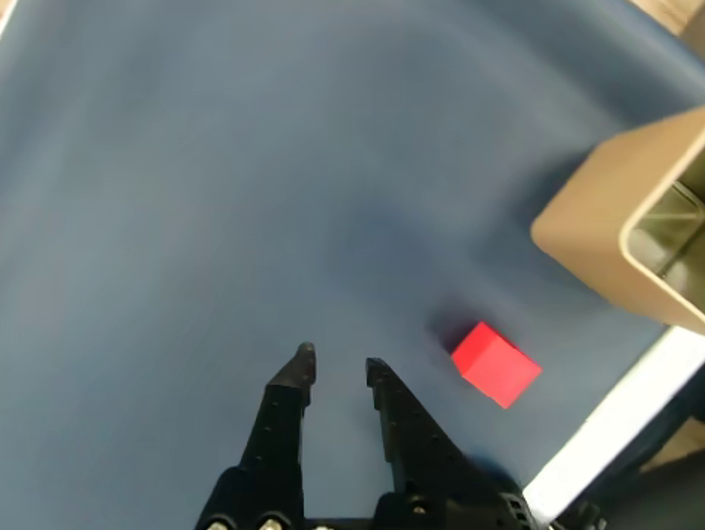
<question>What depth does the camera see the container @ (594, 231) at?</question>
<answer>about 16.0 centimeters</answer>
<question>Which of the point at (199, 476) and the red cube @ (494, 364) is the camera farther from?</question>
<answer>the point at (199, 476)</answer>
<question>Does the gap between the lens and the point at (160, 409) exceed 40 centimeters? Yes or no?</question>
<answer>no</answer>
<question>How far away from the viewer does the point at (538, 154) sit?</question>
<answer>about 22.4 centimeters</answer>
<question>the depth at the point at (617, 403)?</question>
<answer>about 23.6 centimeters</answer>
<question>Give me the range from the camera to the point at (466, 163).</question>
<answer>about 22.7 centimeters</answer>
